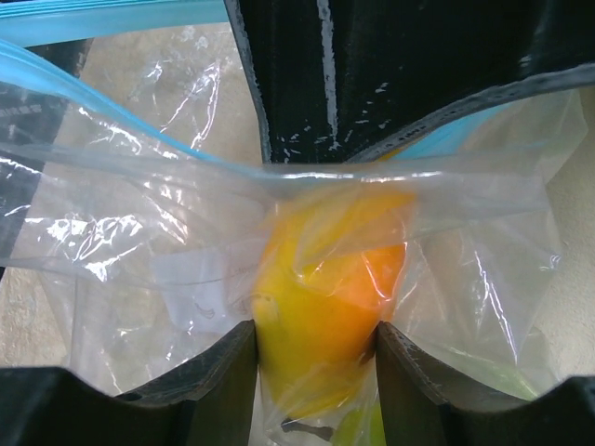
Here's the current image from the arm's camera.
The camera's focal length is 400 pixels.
Q: distance between point (10, 337) and point (352, 411)?
1. 301mm 2. 162mm
Answer: 2
Need the farther of point (96, 21) and point (352, 411) from the camera.
1. point (96, 21) 2. point (352, 411)
Answer: 1
I need the actual distance from point (568, 75) to point (493, 154), not the on-screen one.
1. 133mm 2. 278mm
Answer: 1
Could you estimate how far point (515, 38) is from the camera?
1. 218mm 2. 67mm 3. 37mm 4. 121mm
Answer: 2
